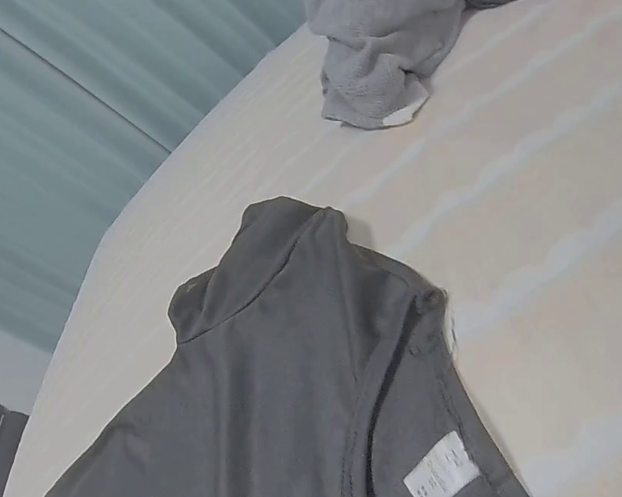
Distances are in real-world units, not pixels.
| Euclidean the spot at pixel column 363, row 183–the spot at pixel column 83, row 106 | 158 centimeters |
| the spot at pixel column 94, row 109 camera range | 150 centimeters |
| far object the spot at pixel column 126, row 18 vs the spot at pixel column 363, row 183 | The spot at pixel column 126, row 18 |
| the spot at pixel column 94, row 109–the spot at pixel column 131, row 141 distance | 19 centimeters |
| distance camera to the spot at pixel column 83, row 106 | 148 centimeters |
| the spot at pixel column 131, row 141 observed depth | 159 centimeters |
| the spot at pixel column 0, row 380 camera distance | 196 centimeters |
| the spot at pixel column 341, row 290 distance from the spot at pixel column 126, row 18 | 154 centimeters |
